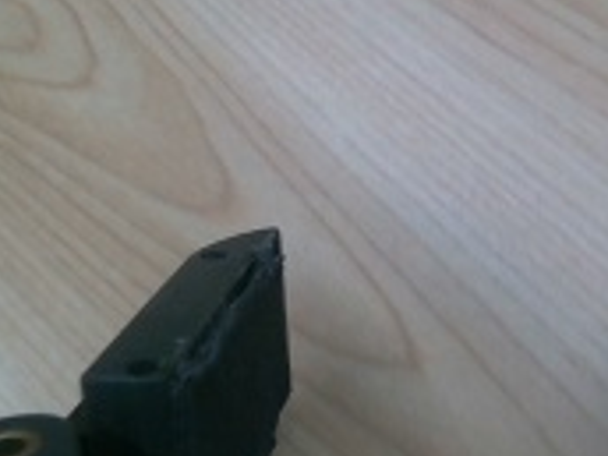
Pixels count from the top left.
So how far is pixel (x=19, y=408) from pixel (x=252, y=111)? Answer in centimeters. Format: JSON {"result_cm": 5.9}
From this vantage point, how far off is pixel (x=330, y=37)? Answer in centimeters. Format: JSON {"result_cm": 14.4}
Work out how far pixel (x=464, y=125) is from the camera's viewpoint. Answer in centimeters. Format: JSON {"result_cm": 13.1}
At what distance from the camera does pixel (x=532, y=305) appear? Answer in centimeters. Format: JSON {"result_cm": 11.5}
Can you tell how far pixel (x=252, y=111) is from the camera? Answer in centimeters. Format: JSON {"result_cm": 13.8}
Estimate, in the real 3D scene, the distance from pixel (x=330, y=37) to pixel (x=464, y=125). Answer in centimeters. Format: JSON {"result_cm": 3.1}
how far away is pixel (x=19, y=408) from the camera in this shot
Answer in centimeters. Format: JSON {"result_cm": 11.8}
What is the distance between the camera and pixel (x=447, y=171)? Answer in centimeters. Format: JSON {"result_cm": 12.8}
